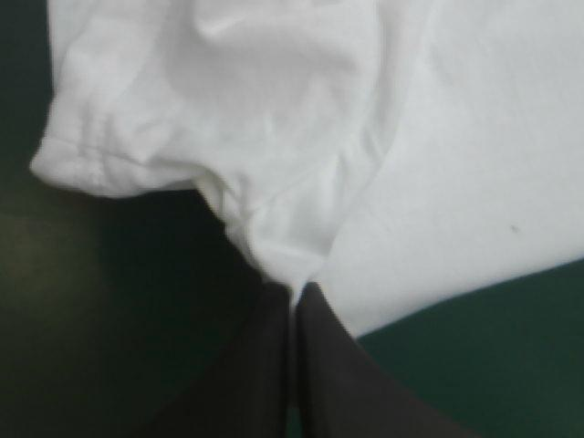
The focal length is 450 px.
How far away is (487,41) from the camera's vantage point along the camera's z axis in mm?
148

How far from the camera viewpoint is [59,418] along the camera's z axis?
0.478 feet

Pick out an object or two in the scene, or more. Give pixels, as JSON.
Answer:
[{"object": "sleeve", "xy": [119, 137]}]

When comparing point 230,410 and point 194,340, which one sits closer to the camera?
point 230,410

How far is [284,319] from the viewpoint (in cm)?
9.6

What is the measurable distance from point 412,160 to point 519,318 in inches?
2.96

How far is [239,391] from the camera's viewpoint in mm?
70

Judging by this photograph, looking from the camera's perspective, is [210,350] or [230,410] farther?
[210,350]

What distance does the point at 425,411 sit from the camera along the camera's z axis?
64 millimetres

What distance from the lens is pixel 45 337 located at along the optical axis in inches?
5.56

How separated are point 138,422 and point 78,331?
0.120ft

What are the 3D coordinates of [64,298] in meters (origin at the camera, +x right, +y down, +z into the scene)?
(-0.069, 0.032, 0.140)

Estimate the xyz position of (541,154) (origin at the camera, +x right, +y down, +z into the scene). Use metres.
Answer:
(0.084, -0.014, 0.152)

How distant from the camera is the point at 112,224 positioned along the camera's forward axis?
0.455ft

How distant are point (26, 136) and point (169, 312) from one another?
0.222 ft

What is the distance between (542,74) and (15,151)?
16.7cm

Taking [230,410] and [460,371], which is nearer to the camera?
[230,410]

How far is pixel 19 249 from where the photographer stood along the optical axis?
0.446ft
